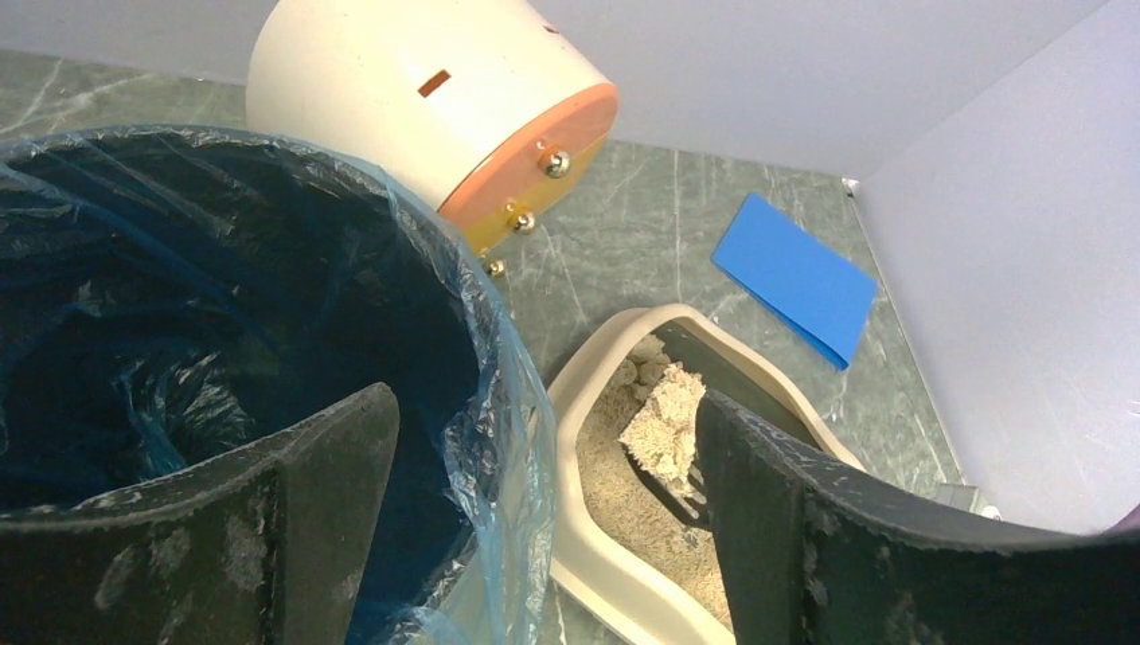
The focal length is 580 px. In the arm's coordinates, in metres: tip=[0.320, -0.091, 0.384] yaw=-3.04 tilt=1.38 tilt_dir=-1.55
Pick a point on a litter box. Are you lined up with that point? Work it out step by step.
Litter box: pixel (643, 605)
Where the gripper would land, going straight down: (450, 476)
Error right in the picture ≈ 0.199 m
Error up in the picture ≈ -0.037 m
Picture right, in the arm's axes = (cos(yaw), sin(yaw)) = (cos(-3.04), sin(-3.04)) = (-0.995, -0.101)
Picture up, in the arm's axes = (-sin(yaw), cos(yaw)) = (0.101, -0.995)
Move = error right × picture right + error up × picture up = 0.199 × (-0.995, -0.101) + (-0.037) × (0.101, -0.995) = (-0.202, 0.017) m
New position = tip + move = (0.320, -0.091) + (-0.202, 0.017) = (0.118, -0.074) m
Distance to move = √((-0.202)² + 0.017²) = 0.203 m
Lined up (within 0.02 m)? 0.203 ≥ 0.02, so no
